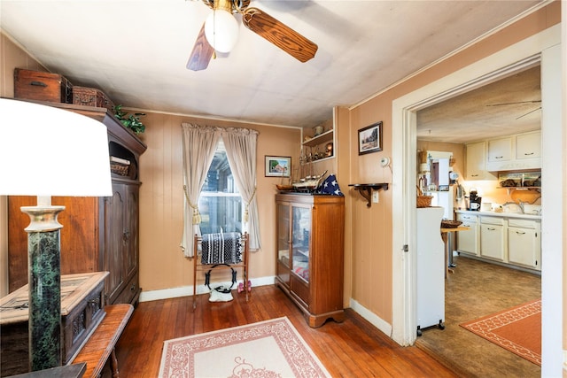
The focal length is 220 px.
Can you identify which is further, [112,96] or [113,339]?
[112,96]

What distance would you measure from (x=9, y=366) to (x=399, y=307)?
2443mm

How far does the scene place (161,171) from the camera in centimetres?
290

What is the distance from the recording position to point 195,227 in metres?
2.96

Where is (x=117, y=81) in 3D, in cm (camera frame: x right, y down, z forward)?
(-151, -98, 204)

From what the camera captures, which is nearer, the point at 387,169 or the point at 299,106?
the point at 387,169

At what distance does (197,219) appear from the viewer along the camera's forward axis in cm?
294

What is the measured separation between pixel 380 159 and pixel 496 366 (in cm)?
190

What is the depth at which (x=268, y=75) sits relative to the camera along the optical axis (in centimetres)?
192

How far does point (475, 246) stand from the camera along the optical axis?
4.38 m

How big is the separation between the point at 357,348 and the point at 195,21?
273 cm

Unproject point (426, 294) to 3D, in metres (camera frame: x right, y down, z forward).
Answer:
(1.41, 1.04, 2.21)

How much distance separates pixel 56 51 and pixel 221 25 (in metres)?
1.55

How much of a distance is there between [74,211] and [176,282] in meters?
1.68

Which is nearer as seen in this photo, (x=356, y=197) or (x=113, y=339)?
(x=113, y=339)

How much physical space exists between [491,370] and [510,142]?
4.10 meters

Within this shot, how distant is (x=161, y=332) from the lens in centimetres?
218

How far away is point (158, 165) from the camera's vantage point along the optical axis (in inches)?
114

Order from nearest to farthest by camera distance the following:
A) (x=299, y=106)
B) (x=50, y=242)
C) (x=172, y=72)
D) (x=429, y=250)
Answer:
1. (x=50, y=242)
2. (x=172, y=72)
3. (x=429, y=250)
4. (x=299, y=106)

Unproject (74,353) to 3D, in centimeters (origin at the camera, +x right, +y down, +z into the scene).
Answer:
(-91, 72, 98)

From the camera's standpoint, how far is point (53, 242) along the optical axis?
0.79 m

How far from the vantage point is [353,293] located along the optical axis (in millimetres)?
2623

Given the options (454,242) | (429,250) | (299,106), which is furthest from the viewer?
(454,242)
